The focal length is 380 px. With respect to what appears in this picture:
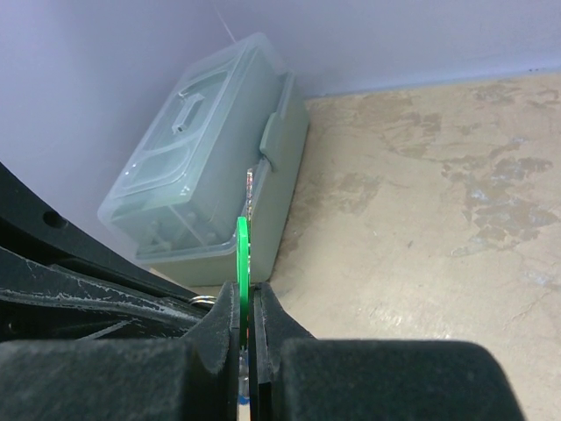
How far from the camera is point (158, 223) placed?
1.674 ft

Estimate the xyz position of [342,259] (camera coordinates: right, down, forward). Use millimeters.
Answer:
(87, 69, 549)

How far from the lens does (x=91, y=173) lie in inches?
26.54

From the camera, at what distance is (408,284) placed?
18.79 inches

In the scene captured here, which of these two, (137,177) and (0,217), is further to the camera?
(137,177)

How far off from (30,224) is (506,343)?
0.42 meters

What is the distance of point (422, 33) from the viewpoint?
0.67 meters

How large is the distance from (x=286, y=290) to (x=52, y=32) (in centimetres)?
56.5

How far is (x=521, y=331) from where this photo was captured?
1.278ft

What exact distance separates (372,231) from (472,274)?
14.5cm

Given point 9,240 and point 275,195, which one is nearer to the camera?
point 9,240

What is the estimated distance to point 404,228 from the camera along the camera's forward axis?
0.53 m

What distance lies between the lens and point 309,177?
69.9 centimetres

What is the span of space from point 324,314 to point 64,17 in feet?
2.08

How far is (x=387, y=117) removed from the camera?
70.6 centimetres

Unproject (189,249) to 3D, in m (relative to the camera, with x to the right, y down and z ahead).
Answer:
(-0.129, 0.055, 0.531)

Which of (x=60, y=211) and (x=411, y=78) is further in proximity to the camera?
(x=411, y=78)

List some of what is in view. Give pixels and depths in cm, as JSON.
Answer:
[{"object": "green key tag", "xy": [242, 250], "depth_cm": 12.3}]
